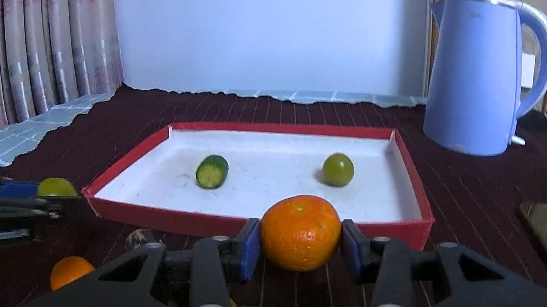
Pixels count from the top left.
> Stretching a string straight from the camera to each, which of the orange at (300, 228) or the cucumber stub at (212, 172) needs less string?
the orange
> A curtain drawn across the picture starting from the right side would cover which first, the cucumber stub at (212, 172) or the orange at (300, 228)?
the orange
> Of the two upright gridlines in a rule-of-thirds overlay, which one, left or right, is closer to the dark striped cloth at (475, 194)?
right
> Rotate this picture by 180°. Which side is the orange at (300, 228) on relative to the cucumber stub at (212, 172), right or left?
left
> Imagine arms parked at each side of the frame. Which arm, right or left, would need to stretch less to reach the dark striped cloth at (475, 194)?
right
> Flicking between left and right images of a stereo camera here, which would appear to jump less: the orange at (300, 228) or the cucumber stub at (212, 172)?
the cucumber stub
